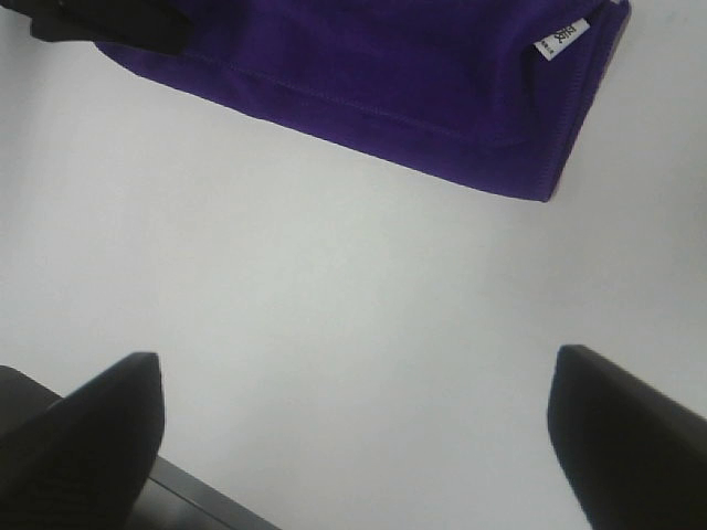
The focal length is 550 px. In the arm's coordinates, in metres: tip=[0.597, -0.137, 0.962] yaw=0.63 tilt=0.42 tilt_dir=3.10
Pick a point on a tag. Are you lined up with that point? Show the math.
Tag: pixel (554, 44)
Where the gripper would land: (466, 262)
Offset right in the picture ≈ 0.042 m
Offset up in the picture ≈ 0.117 m
Picture right, in the arm's axes = (cos(yaw), sin(yaw)) = (cos(0.63), sin(0.63)) = (0.808, 0.589)
Picture up, in the arm's axes = (-sin(yaw), cos(yaw)) = (-0.589, 0.808)
Move = offset right × picture right + offset up × picture up = 0.042 × (0.808, 0.589) + 0.117 × (-0.589, 0.808) = (-0.035, 0.119) m
New position = tip + move = (0.597, -0.137) + (-0.035, 0.119) = (0.562, -0.018) m
Distance to move = √((-0.035)² + 0.119²) = 0.124 m
Lined up (within 0.02 m)? 0.124 ≥ 0.02, so no
